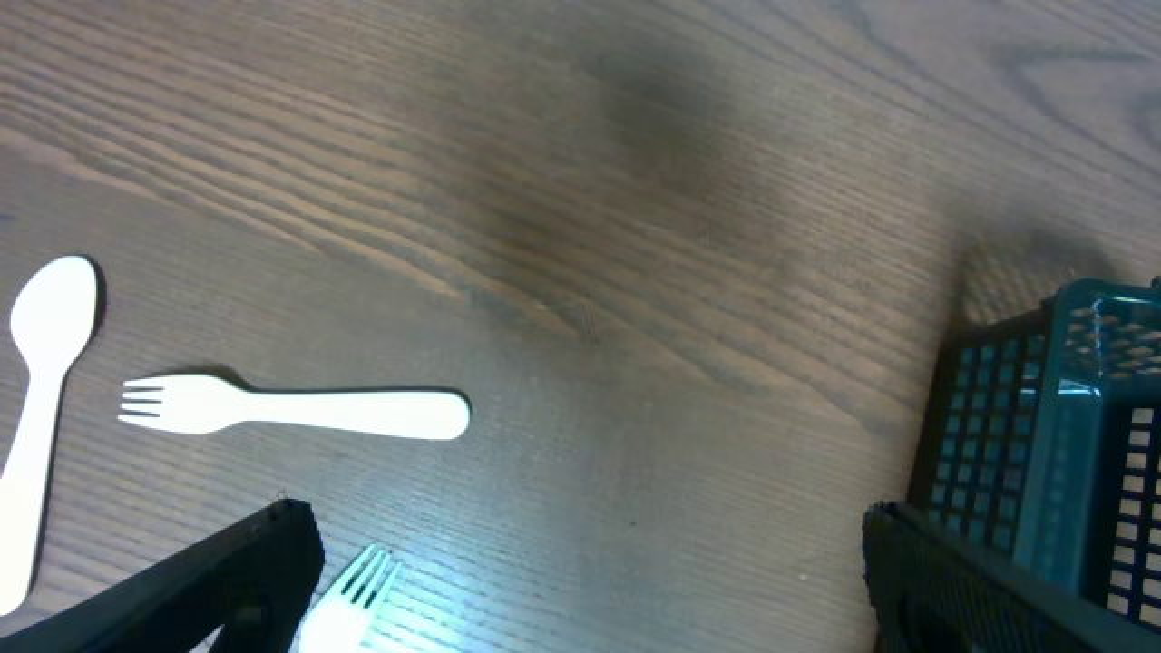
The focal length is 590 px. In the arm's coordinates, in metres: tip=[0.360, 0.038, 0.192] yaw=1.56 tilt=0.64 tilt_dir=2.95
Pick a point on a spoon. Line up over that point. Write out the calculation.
Spoon: pixel (44, 380)
Spot straight below the gripper: (524, 462)
Gap right in the image ≈ -0.222 m
Gap up in the image ≈ 0.036 m
Image right, in the arm's axes = (cos(yaw), sin(yaw)) = (cos(1.56), sin(1.56)) = (0.011, 1.000)
Image up, in the arm's axes = (-sin(yaw), cos(yaw)) = (-1.000, 0.011)
Move = gap right * image right + gap up * image up = -0.222 * (0.011, 1.000) + 0.036 * (-1.000, 0.011) = (-0.038, -0.222) m
Goal = tip + move = (0.360, 0.038) + (-0.038, -0.222) = (0.322, -0.184) m
Length of the move = sqrt((-0.038)^2 + (-0.222)^2) = 0.225 m
Lined up already (within 0.02 m)? 0.225 >= 0.02, so no
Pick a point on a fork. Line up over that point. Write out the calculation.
Fork: pixel (298, 412)
Spot straight below the gripper: (524, 462)
Gap right in the image ≈ -0.109 m
Gap up in the image ≈ 0.023 m
Image right, in the arm's axes = (cos(yaw), sin(yaw)) = (cos(1.56), sin(1.56)) = (0.011, 1.000)
Image up, in the arm's axes = (-sin(yaw), cos(yaw)) = (-1.000, 0.011)
Move = gap right * image right + gap up * image up = -0.109 * (0.011, 1.000) + 0.023 * (-1.000, 0.011) = (-0.024, -0.109) m
Goal = tip + move = (0.360, 0.038) + (-0.024, -0.109) = (0.336, -0.071) m
Length of the move = sqrt((-0.024)^2 + (-0.109)^2) = 0.112 m
Lined up already (within 0.02 m)? 0.112 >= 0.02, so no
